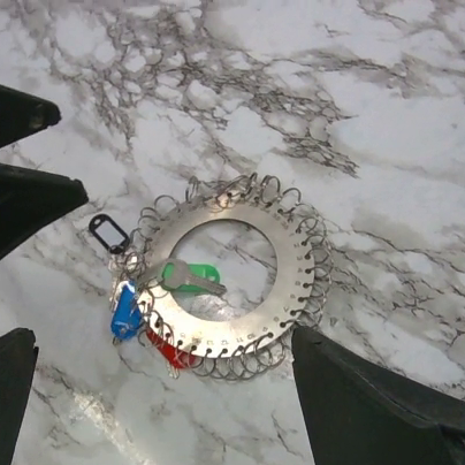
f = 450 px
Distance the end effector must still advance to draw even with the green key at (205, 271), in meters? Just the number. 0.15
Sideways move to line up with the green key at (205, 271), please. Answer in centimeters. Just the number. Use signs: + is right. +3
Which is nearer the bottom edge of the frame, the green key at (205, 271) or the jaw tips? The jaw tips.
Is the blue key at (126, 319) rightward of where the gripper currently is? No.
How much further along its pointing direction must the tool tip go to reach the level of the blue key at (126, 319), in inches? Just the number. 5
